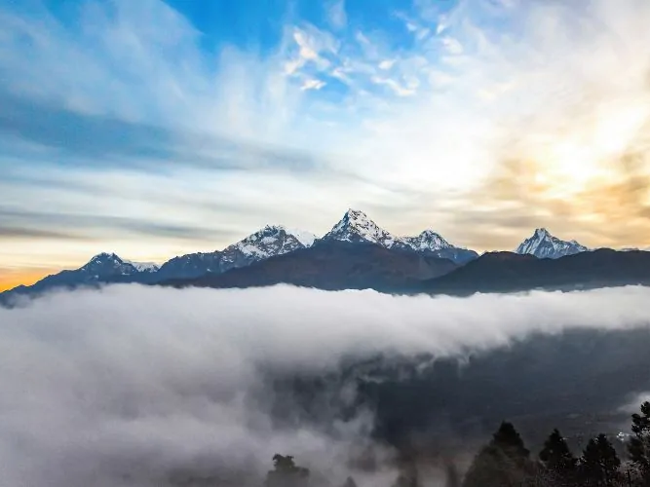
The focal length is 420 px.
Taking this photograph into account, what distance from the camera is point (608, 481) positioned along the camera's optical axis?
6966 centimetres

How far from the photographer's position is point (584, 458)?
2905 inches

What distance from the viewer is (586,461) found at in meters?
72.1

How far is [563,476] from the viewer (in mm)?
72522

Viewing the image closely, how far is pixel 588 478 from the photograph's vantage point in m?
71.1

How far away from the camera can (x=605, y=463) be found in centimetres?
6985

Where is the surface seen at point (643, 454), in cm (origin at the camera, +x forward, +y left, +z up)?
(7116, -5743, -3691)

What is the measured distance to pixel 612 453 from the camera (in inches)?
2791

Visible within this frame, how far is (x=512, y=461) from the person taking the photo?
3073 inches

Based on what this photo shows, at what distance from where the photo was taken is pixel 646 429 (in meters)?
73.8
